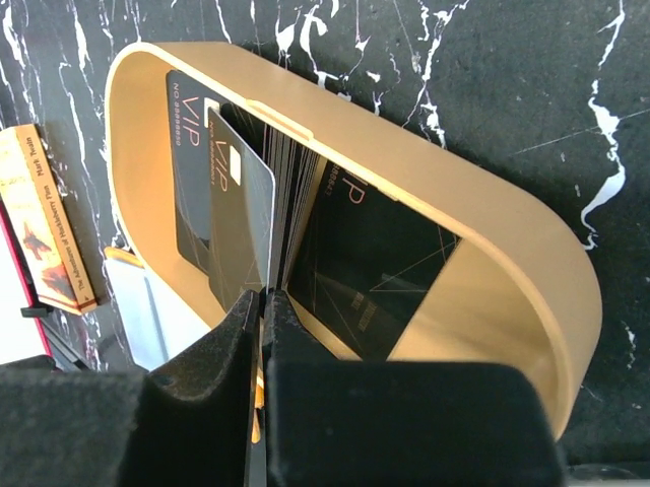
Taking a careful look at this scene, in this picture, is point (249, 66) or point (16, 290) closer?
point (249, 66)

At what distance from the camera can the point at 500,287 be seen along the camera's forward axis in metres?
0.134

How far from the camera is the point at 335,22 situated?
14.6 centimetres

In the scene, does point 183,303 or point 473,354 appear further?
point 183,303

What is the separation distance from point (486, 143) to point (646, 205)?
0.040 m

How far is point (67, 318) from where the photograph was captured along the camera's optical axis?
49.7 cm

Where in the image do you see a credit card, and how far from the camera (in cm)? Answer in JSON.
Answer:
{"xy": [245, 218], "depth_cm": 15.6}

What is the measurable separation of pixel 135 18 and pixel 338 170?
14.6 centimetres

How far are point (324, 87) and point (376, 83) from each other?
0.070 feet

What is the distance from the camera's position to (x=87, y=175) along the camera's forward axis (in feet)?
1.043

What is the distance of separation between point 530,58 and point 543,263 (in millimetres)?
54

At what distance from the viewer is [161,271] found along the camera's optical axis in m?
0.197

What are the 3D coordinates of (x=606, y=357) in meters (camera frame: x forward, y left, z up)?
(0.128, -0.078, -0.032)

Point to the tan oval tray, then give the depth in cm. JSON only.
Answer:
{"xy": [503, 234], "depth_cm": 9.6}

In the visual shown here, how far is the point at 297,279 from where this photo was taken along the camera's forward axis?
0.625 feet

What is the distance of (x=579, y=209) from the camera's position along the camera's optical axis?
12.0 centimetres

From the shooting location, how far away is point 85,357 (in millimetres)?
499

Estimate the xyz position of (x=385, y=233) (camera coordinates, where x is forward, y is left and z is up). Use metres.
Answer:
(0.154, -0.020, 0.003)
